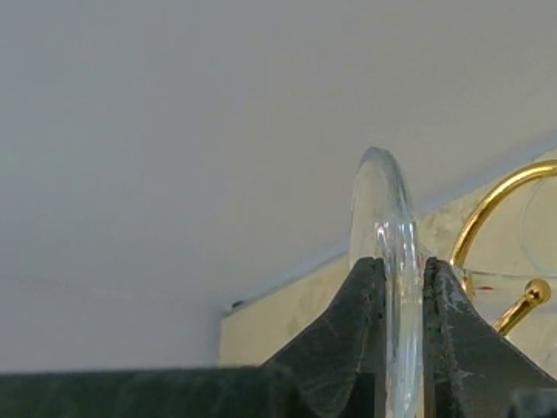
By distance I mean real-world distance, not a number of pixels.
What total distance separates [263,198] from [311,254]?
17.9 cm

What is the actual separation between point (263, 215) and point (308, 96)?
0.25 meters

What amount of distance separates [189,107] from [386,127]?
0.529 ft

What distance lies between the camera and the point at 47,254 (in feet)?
2.92

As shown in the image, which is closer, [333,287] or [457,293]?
[457,293]

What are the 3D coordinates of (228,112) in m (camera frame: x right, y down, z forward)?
(-0.038, -0.078, 0.556)

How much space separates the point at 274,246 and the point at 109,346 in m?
0.33

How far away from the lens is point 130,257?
2.935 feet

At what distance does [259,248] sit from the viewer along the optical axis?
0.85 meters

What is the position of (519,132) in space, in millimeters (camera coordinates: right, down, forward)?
(212, -67, 566)

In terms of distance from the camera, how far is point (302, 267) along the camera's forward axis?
0.92m

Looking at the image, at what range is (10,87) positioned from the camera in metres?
0.53

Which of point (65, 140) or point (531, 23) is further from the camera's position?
point (65, 140)

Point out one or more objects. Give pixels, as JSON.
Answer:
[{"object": "clear wine glass", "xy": [386, 242]}]

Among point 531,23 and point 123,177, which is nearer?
point 531,23

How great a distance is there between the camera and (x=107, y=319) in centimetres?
104.3

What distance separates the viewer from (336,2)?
0.42 metres

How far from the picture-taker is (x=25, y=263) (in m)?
0.93
